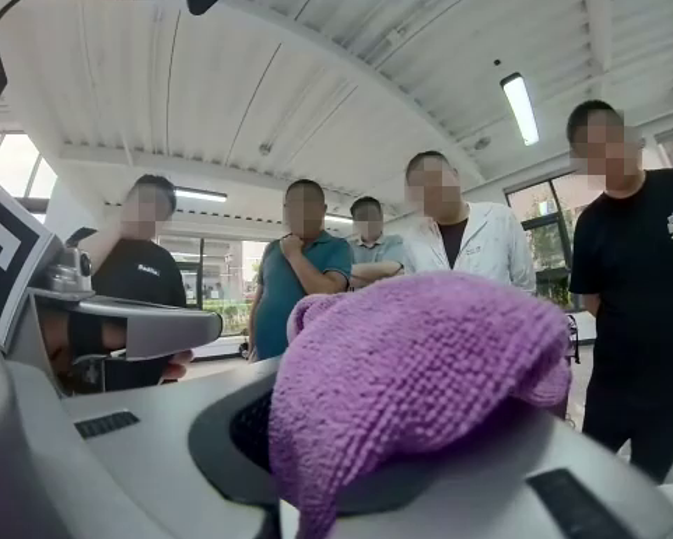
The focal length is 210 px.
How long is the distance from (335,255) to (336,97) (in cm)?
148.4

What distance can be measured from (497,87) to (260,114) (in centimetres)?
215.8

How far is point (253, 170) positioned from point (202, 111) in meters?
1.031

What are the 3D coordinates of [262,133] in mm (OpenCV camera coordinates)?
(-730, -1329, 1760)

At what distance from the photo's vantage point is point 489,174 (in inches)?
104.06

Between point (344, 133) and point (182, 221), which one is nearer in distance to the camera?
point (344, 133)

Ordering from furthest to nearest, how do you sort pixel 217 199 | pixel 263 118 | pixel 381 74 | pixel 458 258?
pixel 217 199 > pixel 263 118 > pixel 381 74 > pixel 458 258

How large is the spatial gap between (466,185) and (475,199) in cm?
27.1

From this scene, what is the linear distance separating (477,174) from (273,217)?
362.6 cm

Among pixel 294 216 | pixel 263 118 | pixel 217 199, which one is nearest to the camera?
pixel 294 216

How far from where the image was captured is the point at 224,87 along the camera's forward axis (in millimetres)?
1161

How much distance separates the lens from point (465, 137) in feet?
6.338

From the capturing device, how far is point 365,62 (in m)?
1.111

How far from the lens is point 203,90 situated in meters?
1.134

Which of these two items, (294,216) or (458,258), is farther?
(294,216)

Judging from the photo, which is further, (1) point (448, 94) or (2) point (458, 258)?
(1) point (448, 94)

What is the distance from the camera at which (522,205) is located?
2.547 m

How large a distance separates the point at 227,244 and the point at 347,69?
3.905 metres

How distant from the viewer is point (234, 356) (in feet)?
11.559

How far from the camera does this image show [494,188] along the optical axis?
2748mm

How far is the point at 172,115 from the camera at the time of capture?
1.277 m

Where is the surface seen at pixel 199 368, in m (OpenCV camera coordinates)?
(-2.085, 1.566, 2.762)

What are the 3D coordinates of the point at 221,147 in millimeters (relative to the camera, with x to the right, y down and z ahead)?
(-1222, -1280, 1850)
